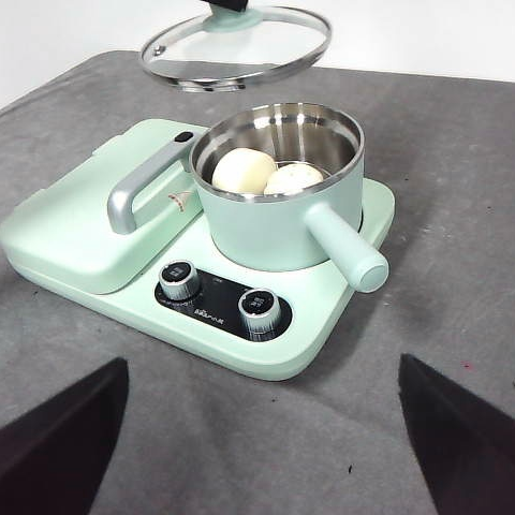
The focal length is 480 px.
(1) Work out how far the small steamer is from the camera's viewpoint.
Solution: 40.0 centimeters
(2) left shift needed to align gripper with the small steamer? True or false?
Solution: false
